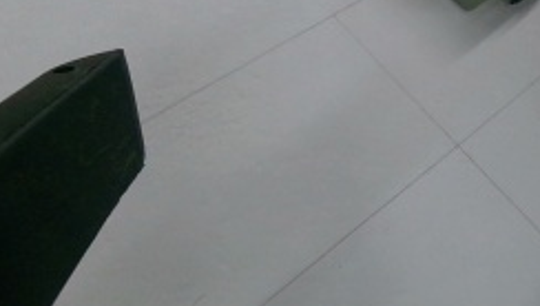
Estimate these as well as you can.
Distance of the spot at pixel 175,207 relative to the spot at pixel 315,43? I need it in centimeters. A rough figure will do. Digits only.
=> 10
How far do you reckon the spot at pixel 211,129 is from the spot at pixel 282,269? I need it in centimeters. A rough figure will do. Digits only.
=> 7
Between the spot at pixel 468,229 and the spot at pixel 315,43, what's closest to the camera?
=> spot at pixel 468,229
what is distance of the spot at pixel 211,129 to the camera
I need it in centimeters. A rough figure will do. Digits only.
=> 22
depth of the spot at pixel 282,269
I need it in centimeters. A rough figure will do. Digits only.
=> 19
From the camera's point of view, which is nearer: the spot at pixel 175,207 or the spot at pixel 211,1?
=> spot at pixel 175,207
